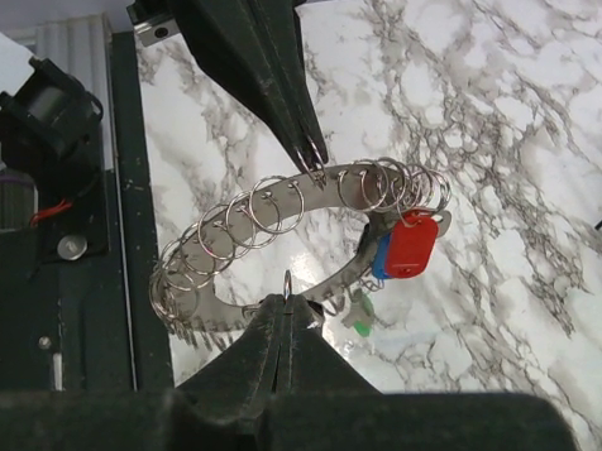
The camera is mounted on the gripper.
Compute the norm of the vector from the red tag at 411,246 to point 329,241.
approximately 30.5 cm

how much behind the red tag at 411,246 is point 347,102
approximately 40.8 cm

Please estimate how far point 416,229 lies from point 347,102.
approximately 44.4 cm

